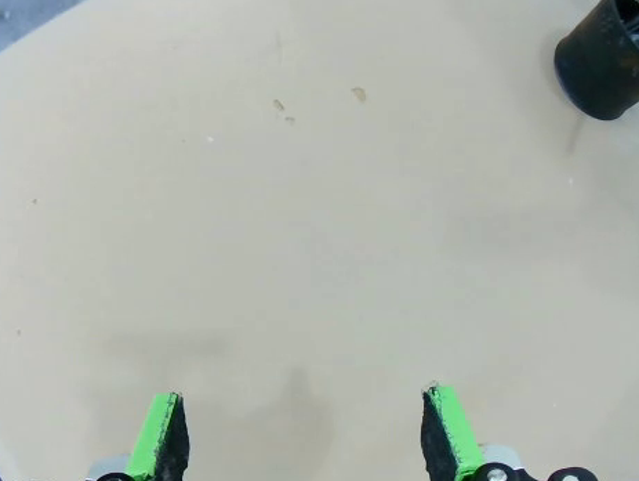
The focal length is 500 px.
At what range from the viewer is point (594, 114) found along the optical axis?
0.36 meters

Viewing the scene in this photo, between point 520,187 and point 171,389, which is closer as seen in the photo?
point 171,389

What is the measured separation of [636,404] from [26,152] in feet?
1.68

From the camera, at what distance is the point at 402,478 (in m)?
0.31

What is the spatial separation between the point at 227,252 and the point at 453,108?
0.633ft

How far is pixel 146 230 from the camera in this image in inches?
12.80

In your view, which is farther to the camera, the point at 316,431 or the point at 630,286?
the point at 630,286

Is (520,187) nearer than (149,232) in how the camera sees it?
No

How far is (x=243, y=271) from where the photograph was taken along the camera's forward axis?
1.068ft

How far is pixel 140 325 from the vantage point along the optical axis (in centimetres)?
31.6

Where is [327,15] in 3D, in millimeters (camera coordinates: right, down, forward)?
(8, -172, 358)

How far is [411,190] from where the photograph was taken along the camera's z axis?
0.34 meters

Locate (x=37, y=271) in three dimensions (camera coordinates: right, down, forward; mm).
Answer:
(-199, 20, 316)

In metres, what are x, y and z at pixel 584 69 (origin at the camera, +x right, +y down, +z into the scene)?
(0.202, -0.131, 0.330)

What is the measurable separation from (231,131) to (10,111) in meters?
0.18

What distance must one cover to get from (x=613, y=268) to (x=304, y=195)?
0.24 m

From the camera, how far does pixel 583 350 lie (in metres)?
0.33

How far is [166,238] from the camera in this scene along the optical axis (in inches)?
12.80

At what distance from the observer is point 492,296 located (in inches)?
13.14

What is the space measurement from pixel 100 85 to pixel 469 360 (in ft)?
1.09

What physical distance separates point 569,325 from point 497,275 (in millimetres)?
70
